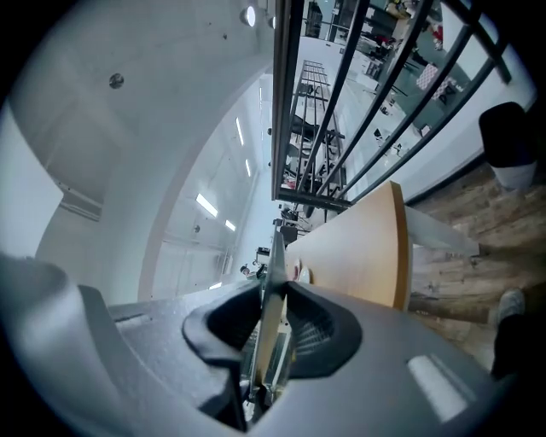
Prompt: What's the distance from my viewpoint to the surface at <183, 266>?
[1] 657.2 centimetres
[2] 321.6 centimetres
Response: 2

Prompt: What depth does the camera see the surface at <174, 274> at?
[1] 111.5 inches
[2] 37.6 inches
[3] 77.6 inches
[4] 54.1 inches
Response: 1

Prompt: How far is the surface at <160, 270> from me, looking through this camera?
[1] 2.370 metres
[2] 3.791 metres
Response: 1

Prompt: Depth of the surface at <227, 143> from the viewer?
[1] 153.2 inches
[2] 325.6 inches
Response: 1

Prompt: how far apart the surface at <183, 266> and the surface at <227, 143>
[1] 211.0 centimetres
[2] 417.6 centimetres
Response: 2

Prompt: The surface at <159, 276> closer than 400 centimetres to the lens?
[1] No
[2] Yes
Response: 2

